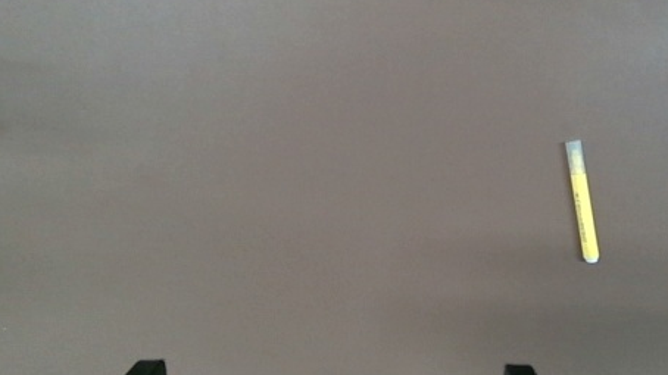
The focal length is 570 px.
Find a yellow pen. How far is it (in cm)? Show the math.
Location: (576, 153)
Opposite edges: (573, 142), (592, 262)
Size in the image = √((592 − 573)² + (262 − 142)²) = 121 px
Physical size ≈ 13.1 cm
Depth = focal length × physical size ÷ size in the image = 570 × 13.1 ÷ 121 = 61.7 cm
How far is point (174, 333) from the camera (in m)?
0.618
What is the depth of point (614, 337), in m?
0.624
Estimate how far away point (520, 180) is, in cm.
59.8
